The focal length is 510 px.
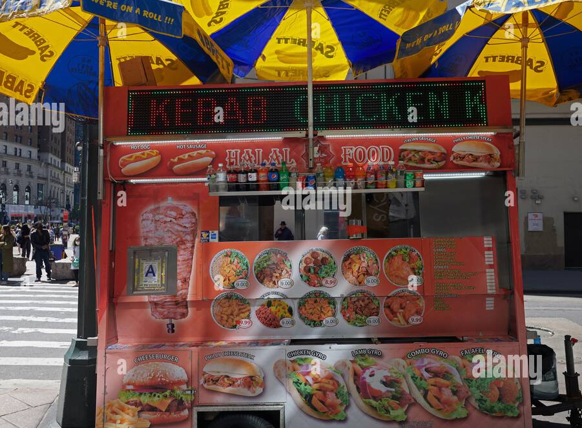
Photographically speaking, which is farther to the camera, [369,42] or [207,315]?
[369,42]

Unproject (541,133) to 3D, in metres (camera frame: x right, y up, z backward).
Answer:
(10.15, 3.25, -20.09)

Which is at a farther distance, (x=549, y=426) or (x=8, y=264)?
(x=8, y=264)

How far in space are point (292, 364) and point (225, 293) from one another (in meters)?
0.86

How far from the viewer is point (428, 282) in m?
4.35

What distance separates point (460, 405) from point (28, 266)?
1000 inches

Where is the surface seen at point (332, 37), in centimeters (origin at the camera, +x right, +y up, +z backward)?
(50, 210, -607)

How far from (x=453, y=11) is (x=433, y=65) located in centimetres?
172

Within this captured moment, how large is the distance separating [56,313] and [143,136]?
367 inches

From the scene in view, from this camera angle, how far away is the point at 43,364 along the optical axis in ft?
26.6

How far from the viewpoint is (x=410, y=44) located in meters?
4.63

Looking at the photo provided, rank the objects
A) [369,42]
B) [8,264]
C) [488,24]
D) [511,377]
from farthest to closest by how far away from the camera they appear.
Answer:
[8,264] > [369,42] > [488,24] > [511,377]

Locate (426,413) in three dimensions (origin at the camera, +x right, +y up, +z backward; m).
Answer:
(1.10, -1.63, -4.03)

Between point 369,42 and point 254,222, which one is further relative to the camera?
point 369,42

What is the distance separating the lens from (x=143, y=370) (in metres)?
4.19

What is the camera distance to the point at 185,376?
13.6 feet

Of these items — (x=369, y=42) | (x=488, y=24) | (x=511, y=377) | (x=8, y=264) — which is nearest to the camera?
(x=511, y=377)

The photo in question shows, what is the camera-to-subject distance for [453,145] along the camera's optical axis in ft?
14.3

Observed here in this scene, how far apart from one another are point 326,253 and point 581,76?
3625 millimetres

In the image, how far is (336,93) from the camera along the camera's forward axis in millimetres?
4446

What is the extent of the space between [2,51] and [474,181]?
472cm

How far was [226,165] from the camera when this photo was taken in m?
4.52

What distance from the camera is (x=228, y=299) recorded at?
4.46 metres
